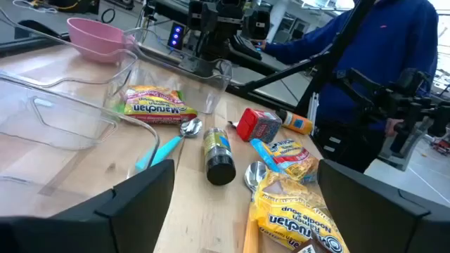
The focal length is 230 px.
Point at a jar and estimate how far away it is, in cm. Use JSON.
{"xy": [219, 154], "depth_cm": 34.4}
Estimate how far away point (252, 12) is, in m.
0.504
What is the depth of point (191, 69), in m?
0.727
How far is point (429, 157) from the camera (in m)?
4.252
